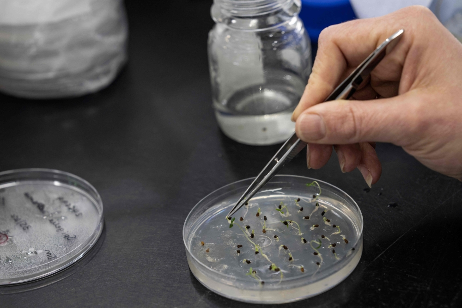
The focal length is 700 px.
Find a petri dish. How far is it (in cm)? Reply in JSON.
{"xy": [282, 231], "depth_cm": 36.6}
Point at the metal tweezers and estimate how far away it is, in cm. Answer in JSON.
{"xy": [336, 94], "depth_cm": 34.4}
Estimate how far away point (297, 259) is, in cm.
34.6
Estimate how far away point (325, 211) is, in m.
0.377
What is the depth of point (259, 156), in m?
0.433
